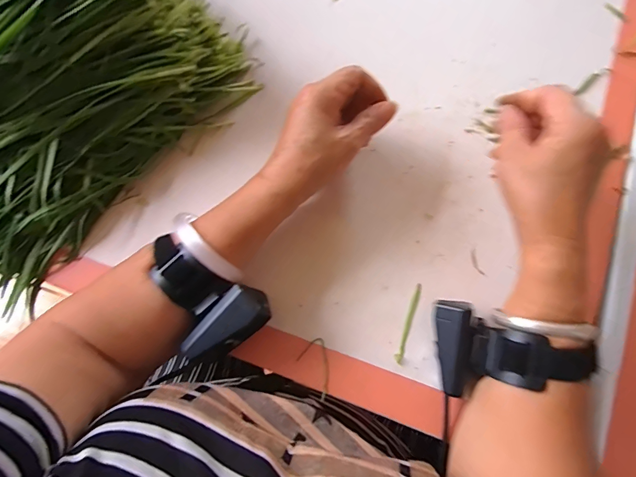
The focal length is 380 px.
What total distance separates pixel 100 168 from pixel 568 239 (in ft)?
1.236

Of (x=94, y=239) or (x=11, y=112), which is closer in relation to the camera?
(x=11, y=112)

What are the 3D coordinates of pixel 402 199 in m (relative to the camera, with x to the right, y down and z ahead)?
(0.080, -0.037, 0.361)

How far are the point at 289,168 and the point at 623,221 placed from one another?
307mm

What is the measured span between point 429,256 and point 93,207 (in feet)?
1.013

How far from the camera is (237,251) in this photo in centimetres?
29.5

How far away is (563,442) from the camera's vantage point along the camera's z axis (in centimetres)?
23.8

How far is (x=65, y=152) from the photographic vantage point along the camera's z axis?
326 mm

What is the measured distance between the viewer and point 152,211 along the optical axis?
36.2 centimetres

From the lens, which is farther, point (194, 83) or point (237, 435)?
point (194, 83)

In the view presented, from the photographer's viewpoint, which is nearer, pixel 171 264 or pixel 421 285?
pixel 171 264

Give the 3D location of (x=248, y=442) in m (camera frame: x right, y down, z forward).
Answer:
(-0.042, 0.123, 0.230)

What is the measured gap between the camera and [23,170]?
0.325 metres

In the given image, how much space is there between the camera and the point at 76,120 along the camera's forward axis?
12.57 inches

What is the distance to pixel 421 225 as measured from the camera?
1.160ft

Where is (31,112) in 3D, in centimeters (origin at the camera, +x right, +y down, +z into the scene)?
(-23.3, -10.3, 31.1)

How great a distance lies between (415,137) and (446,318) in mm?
179

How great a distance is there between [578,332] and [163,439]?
0.264m

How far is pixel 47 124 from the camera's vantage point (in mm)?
315

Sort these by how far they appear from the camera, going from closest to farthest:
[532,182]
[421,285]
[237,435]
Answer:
[237,435] → [532,182] → [421,285]

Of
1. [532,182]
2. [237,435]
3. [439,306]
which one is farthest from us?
[439,306]

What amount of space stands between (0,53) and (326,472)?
0.374m

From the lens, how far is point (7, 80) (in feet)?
0.981
